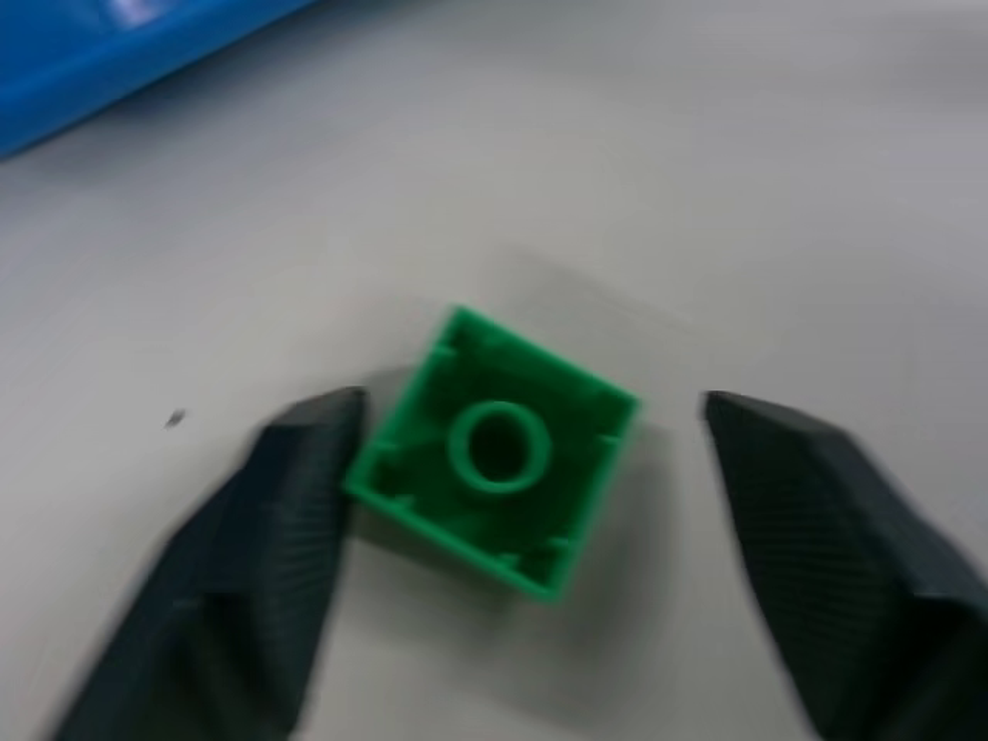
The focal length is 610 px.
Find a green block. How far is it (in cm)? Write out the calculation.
Position in the image: (513, 417)
Opposite edges: (400, 400), (597, 503)
Size in pixels = √((597 - 400)² + (503 - 400)²) = 222 px
Real size ≈ 3.2 cm
Depth = focal length × real size / size in pixels = 610 × 3.2 / 222 = 8.8 cm
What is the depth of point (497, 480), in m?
0.099
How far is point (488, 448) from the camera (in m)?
0.099
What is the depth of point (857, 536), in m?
0.065
